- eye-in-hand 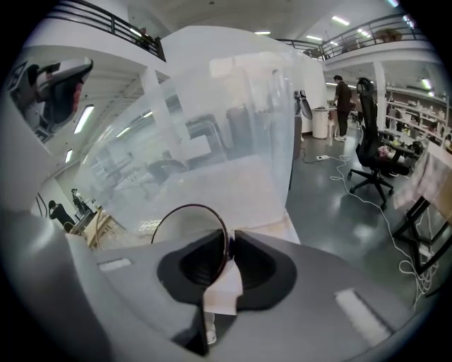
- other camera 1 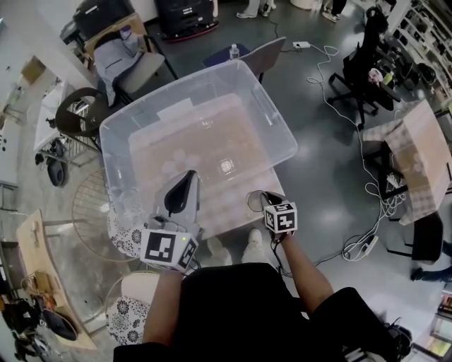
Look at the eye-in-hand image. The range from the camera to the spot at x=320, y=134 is 221 centimeters.
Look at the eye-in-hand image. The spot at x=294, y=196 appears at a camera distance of 107 centimeters.
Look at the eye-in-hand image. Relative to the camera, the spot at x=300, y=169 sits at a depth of 143 centimeters.
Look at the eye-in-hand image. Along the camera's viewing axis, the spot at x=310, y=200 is 95 centimeters out.
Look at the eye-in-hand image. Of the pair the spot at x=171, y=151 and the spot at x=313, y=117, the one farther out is the spot at x=313, y=117.
